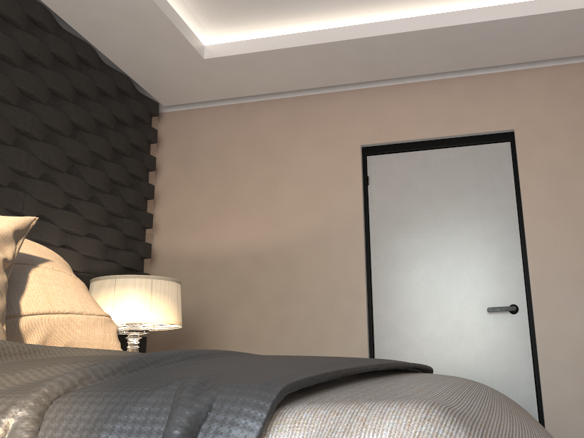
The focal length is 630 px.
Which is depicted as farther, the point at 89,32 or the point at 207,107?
the point at 207,107

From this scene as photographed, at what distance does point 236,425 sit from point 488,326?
3.41m

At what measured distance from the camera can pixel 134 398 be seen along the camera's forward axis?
57 cm

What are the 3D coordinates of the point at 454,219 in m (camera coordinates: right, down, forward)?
(1.03, 0.00, 3.87)

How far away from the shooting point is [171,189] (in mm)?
4478

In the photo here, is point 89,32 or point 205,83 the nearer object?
point 89,32

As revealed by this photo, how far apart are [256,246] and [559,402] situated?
6.86 feet

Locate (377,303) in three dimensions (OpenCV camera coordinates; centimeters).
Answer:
(54, 53, 390)

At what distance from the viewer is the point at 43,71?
133 inches

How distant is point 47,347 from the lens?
3.06ft

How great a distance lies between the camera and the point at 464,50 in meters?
3.70

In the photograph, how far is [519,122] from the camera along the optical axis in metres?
3.84

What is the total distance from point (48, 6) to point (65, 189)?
0.94 m

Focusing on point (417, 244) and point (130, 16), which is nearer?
point (130, 16)

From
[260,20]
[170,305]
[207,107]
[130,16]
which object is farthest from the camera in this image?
[207,107]

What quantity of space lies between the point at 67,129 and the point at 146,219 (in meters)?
0.90

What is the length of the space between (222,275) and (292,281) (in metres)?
0.48

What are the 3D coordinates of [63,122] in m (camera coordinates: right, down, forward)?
(-1.18, -0.50, 3.44)

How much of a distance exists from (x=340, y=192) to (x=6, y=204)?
1934 millimetres

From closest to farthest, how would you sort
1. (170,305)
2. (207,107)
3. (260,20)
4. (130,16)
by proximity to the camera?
(170,305), (130,16), (260,20), (207,107)

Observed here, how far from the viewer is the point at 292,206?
164 inches

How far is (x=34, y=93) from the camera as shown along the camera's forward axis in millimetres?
3243

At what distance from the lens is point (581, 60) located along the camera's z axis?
381cm
